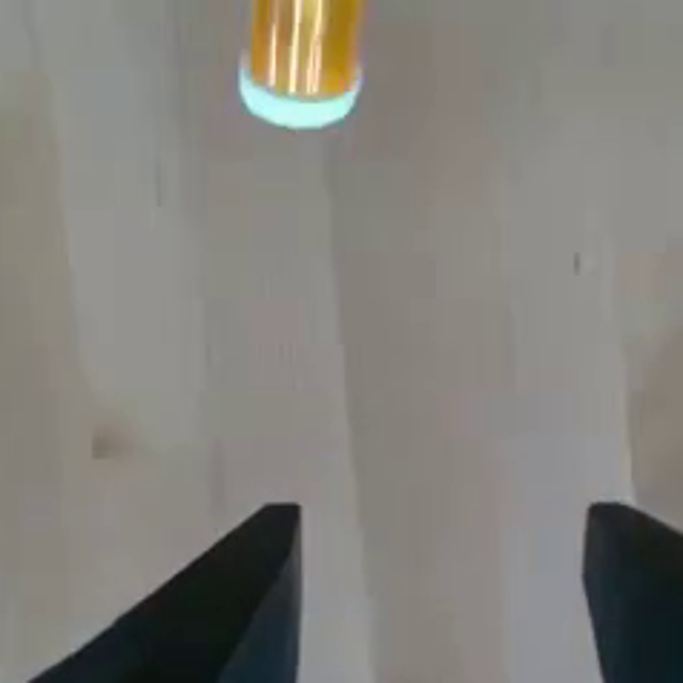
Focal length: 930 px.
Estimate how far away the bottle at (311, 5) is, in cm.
18.8
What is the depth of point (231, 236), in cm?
31.4
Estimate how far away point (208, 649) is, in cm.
7.3
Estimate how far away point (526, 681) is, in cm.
31.6
